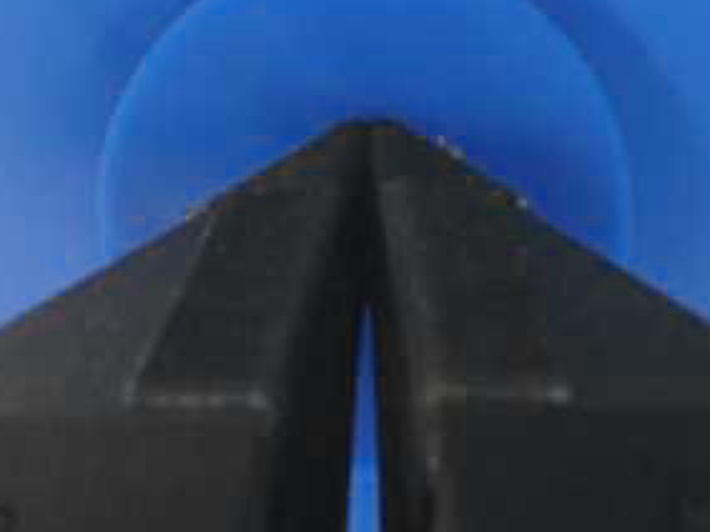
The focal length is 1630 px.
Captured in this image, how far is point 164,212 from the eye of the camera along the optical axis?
0.554ft

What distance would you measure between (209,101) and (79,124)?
0.015 m

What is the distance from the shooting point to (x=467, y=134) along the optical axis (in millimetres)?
168

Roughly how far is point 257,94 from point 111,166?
0.017 m

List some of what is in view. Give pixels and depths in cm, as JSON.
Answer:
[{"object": "small gear", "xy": [339, 13], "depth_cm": 16.8}]

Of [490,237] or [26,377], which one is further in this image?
[490,237]

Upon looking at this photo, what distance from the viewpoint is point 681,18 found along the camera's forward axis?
0.561 feet

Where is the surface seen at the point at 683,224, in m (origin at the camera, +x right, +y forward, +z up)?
(0.035, 0.173, 0.004)

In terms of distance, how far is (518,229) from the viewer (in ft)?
0.384

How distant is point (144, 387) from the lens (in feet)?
0.292

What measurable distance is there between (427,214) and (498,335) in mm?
27

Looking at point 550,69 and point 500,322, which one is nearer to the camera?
point 500,322

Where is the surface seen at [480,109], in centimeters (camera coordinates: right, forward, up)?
(1.3, 16.8, 1.6)

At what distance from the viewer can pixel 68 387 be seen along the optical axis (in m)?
0.089

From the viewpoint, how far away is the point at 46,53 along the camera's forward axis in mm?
172

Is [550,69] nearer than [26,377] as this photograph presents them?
No

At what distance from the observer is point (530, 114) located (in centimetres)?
16.8
